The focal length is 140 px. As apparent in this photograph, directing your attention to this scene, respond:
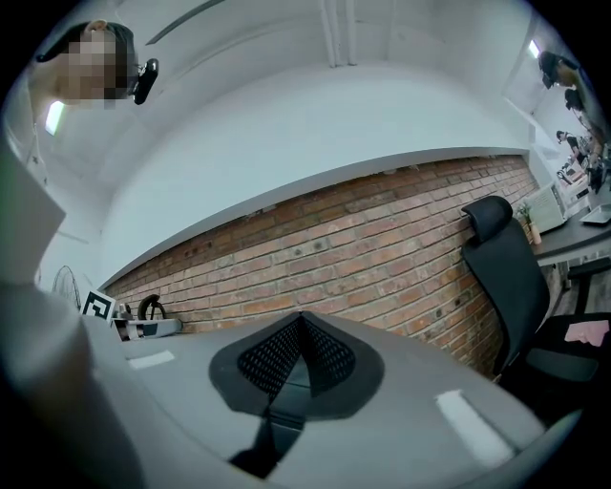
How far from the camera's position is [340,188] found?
2.010ft

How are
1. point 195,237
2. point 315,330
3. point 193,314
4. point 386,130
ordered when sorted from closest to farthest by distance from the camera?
point 315,330 < point 386,130 < point 193,314 < point 195,237

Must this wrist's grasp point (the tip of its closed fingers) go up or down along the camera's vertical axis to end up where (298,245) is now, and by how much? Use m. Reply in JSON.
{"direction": "up", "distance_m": 0.036}

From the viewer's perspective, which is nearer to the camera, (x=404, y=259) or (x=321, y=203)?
(x=404, y=259)

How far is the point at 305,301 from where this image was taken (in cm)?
51.8

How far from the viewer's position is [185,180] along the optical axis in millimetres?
541

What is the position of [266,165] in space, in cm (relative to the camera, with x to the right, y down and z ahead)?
(-15.1, -30.2, 52.1)

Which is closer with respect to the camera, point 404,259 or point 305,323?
point 305,323

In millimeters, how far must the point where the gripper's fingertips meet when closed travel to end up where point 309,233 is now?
487

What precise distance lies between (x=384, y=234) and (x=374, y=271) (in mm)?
154

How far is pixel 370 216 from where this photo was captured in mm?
558

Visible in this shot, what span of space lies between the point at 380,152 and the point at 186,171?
0.872 m

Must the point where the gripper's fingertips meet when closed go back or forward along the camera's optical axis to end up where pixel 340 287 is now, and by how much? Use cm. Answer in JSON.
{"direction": "forward", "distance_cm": 40.2}

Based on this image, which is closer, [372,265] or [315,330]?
[315,330]

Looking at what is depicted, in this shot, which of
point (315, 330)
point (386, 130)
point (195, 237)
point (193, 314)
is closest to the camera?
point (315, 330)

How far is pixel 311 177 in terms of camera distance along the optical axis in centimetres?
50.3

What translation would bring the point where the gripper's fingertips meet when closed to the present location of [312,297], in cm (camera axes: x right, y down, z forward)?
(3.6, 15.6, 41.1)

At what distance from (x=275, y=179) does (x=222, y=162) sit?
0.261 m

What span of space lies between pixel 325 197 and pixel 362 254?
0.957 feet

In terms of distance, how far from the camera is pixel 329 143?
49.7 centimetres

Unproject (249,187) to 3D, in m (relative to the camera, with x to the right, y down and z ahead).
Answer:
(-0.218, -0.214, 0.527)

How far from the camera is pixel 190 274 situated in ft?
2.120

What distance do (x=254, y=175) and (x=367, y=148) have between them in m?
0.464

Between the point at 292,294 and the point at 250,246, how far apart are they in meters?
0.280

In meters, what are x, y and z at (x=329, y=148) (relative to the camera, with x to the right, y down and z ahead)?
(0.098, -0.367, 0.503)

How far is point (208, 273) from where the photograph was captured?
0.625 metres

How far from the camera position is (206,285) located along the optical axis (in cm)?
61.2
